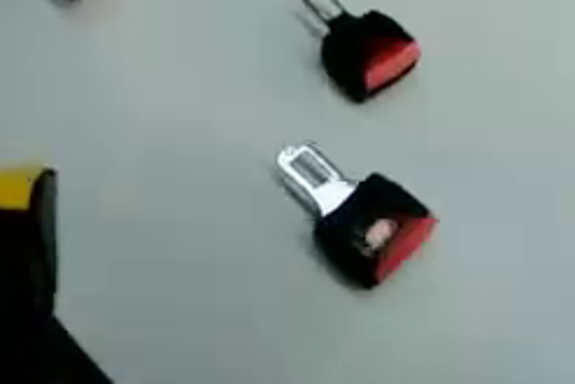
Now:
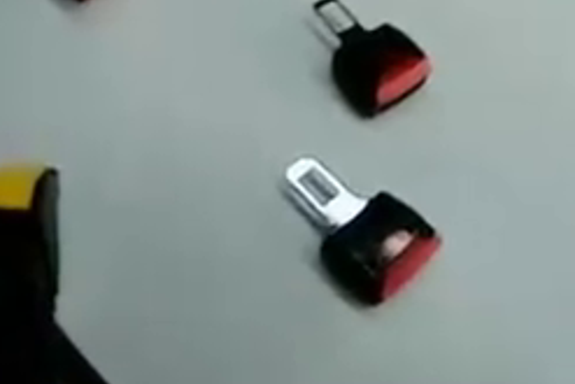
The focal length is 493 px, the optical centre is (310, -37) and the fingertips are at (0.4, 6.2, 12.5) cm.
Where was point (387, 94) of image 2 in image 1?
[376, 78]
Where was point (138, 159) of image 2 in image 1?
[133, 153]
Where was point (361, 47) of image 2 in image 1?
[350, 34]
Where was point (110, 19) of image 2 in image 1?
[102, 16]
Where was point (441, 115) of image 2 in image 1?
[430, 98]
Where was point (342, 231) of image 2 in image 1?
[332, 215]
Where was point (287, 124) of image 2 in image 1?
[278, 113]
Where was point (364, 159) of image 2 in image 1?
[356, 143]
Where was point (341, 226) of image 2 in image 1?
[331, 211]
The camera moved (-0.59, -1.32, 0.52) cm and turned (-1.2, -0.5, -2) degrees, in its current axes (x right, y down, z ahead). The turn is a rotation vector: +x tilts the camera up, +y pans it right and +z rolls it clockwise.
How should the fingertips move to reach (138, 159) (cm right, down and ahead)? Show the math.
Same point in image 1: (133, 153)
Lens distortion: too large to triangulate
Depth by eye ≈ 25.2 cm
Right of the camera ≈ -9.7 cm
Down from the camera ≈ 11.2 cm
Offset = (right, down, depth) - fingertips = (-9.7, 11.2, 25.2) - (0.4, 6.2, 12.5) = (-10.1, 5.0, 12.7) cm
Would closing now pinch that exact spot? no
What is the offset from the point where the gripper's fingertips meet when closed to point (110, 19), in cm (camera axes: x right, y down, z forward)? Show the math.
Same point in image 1: (102, 16)
Lens distortion: significant, but it mostly cancels in the depth
Without the rotation = (102, 16) rotated by (1.2, 0.5, 2) degrees = (106, -2)
Shift in y = -2 - 19 = -21 px
Pixels from centre = -2 - (-37) = 35 px
Depth = (focal length × move down - pixels from centre × move ahead) / shift = (493 × (-1.32) - 35 × 0.52) / (-21) = (-650.76 - 18.2) / (-21) = -668.96 / (-21) = 31.9 cm
Right of the camera ≈ -13.8 cm
Down from the camera ≈ 3.9 cm
Offset = (right, down, depth) - fingertips = (-13.8, 3.9, 31.9) - (0.4, 6.2, 12.5) = (-14.2, -2.3, 19.4) cm
Would closing now pinch that exact spot? no
